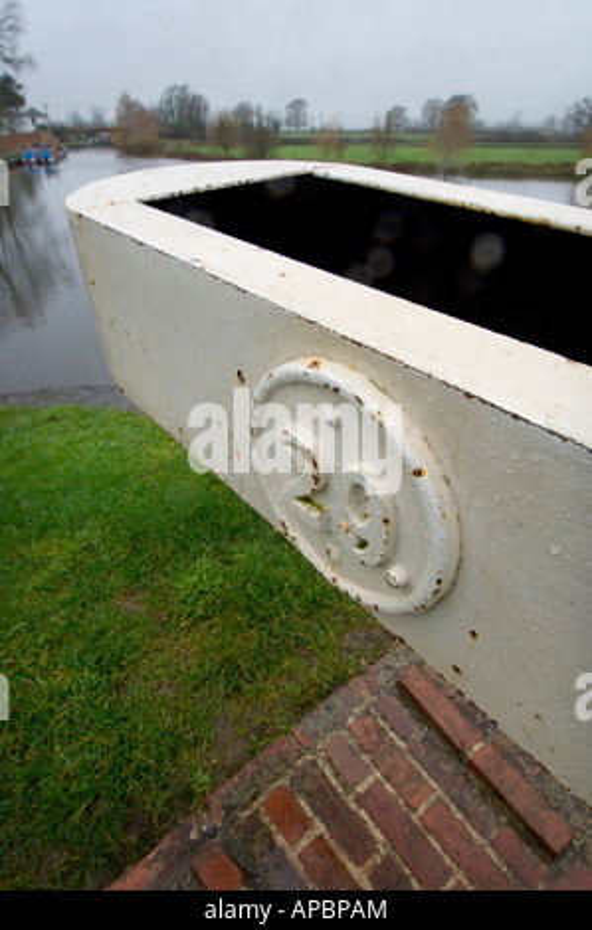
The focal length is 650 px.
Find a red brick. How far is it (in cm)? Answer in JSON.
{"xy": [523, 800], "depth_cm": 95.7}
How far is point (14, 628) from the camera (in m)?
1.109
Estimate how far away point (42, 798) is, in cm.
97.5
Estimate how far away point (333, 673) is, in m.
1.045
